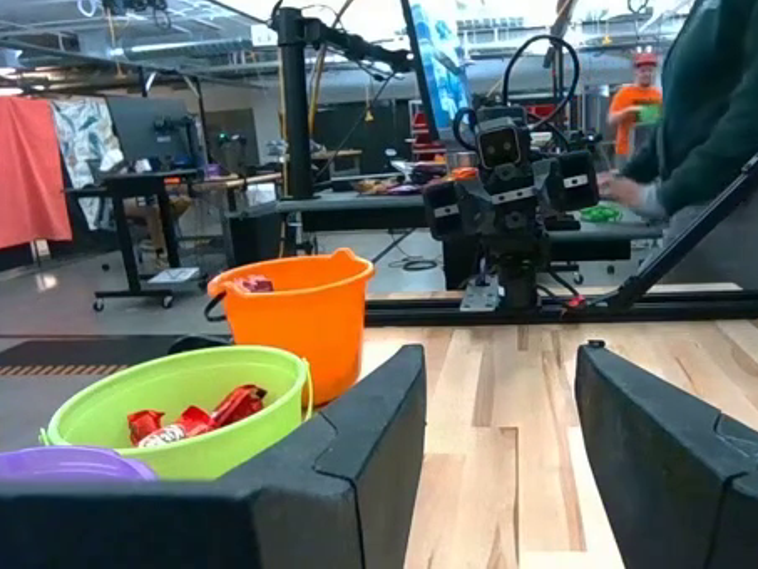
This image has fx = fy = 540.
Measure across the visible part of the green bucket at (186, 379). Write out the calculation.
Physical size ~ 14.8 cm
Edge pixels: (56, 412), (300, 412)
Size in pixels = 300 - 56 = 244 px
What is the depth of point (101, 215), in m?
4.861
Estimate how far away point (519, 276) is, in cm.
76.3
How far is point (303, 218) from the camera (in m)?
1.141
